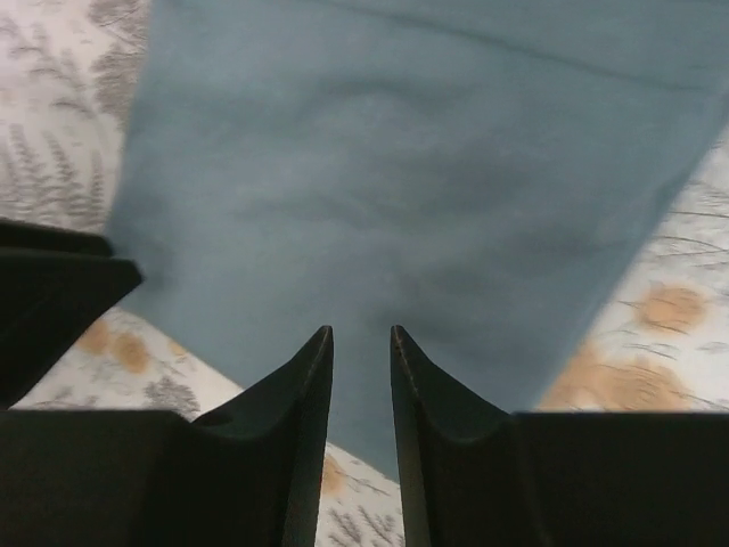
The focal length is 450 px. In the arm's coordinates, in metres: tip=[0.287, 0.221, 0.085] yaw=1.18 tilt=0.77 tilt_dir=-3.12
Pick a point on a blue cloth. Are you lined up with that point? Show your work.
Blue cloth: at (451, 170)
Where the gripper would land if it went straight down: (415, 294)
Error right in the picture ≈ 0.016 m
Error up in the picture ≈ 0.056 m
Picture right, in the arm's axes = (cos(yaw), sin(yaw)) = (cos(1.18), sin(1.18)) = (0.381, 0.925)
Picture up, in the arm's axes = (-sin(yaw), cos(yaw)) = (-0.925, 0.381)
Move = error right × picture right + error up × picture up = 0.016 × (0.381, 0.925) + 0.056 × (-0.925, 0.381) = (-0.046, 0.036) m
Target = tip + move = (0.287, 0.221) + (-0.046, 0.036) = (0.241, 0.257) m
Length of the move = √((-0.046)² + 0.036²) = 0.058 m
Lined up (within 0.02 m)? 0.058 ≥ 0.02, so no
